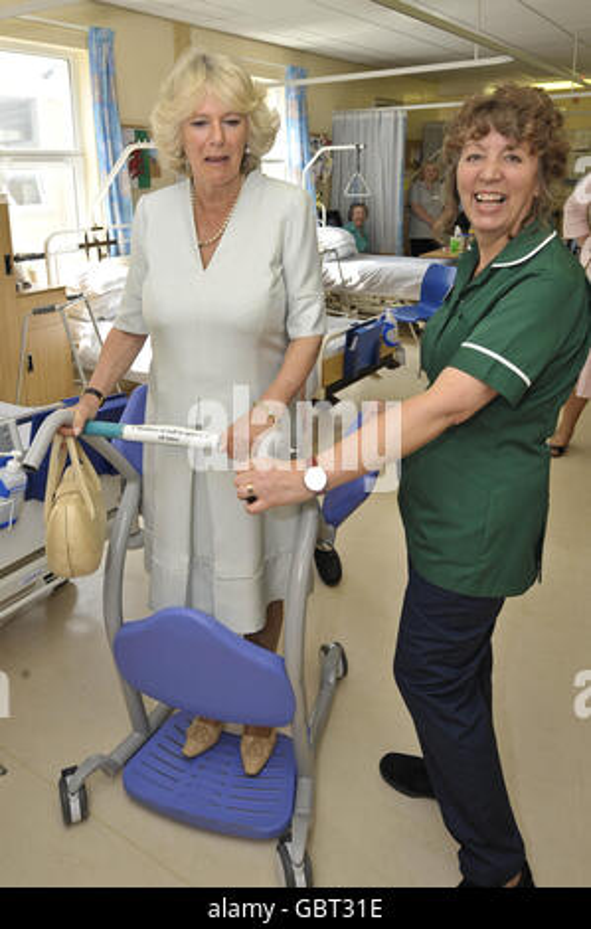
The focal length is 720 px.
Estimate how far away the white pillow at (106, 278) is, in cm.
519.5
